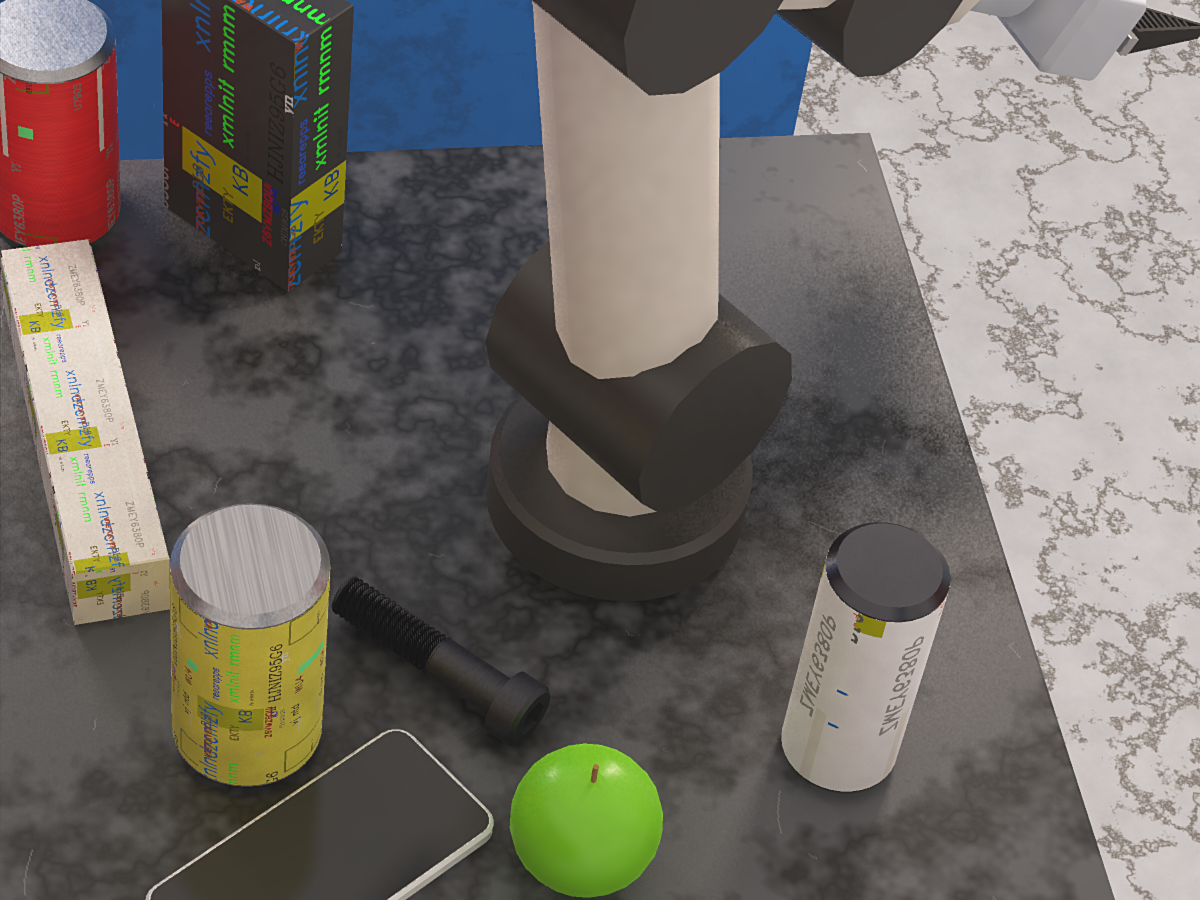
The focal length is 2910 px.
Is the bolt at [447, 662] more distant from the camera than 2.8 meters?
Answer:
no
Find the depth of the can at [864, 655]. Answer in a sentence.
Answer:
The camera sees the can at [864, 655] at a depth of 1.23 meters.
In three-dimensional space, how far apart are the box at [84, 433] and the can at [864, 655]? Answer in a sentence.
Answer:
In the real scene, the box at [84, 433] and the can at [864, 655] are separated by 0.38 meters, point to point.
